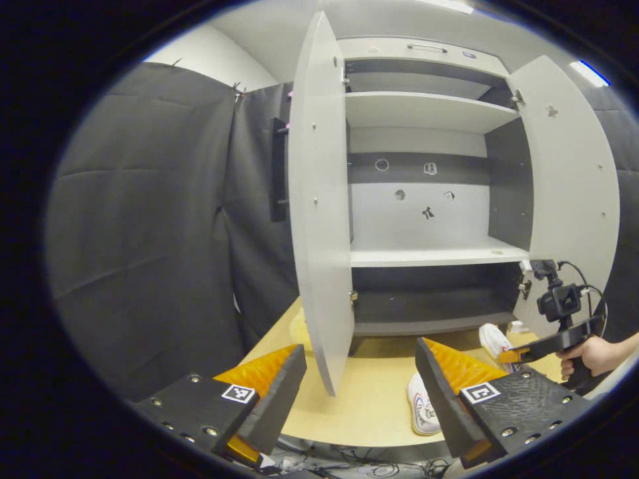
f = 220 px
1. I need to know: is the spot at [365, 167] over 50 cm from the camera?
Yes.
2. Depth estimate for the spot at [468, 112], please. Reply in plain English.
Its depth is about 40.5 cm.
3. How far apart are the spot at [500, 253] and the spot at [474, 105] in real space, point to point? Reply in plain English.
Roughly 48.5 cm.
4. Estimate how far from the lens the spot at [474, 105] is. Reply in plain English.
About 35.4 cm from the camera.
5. what is distance of the spot at [500, 253] to the camera
Reply in plain English.
40.3 cm.
6. So how far away from us is the spot at [412, 185] in this picture? Reply in plain English.
The spot at [412, 185] sits about 68.7 cm away.
